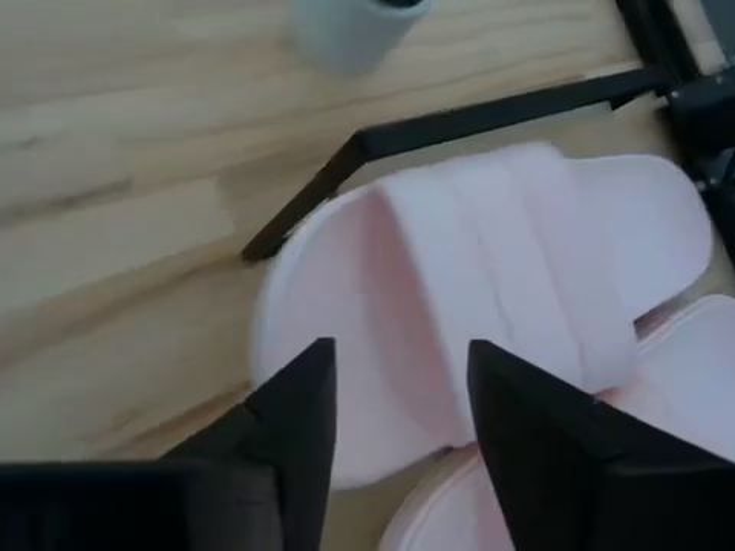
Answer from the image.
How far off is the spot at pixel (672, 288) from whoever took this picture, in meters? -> Depth: 0.231 m.
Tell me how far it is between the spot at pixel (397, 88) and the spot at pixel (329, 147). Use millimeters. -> Somewhere around 92 mm.
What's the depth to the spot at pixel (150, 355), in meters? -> The camera is 0.291 m from the spot at pixel (150, 355).
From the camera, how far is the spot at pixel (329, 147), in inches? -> Its depth is about 14.7 in.
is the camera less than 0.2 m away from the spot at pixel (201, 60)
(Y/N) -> N
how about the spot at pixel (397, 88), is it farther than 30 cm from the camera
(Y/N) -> Y
